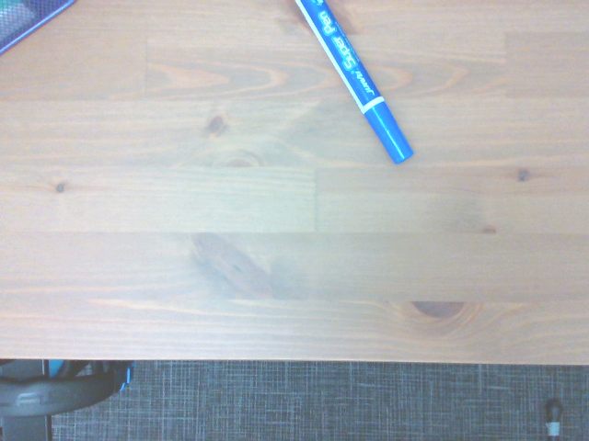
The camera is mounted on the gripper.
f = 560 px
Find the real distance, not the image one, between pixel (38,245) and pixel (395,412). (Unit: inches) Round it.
32 inches
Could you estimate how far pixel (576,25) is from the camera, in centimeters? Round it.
38 centimeters
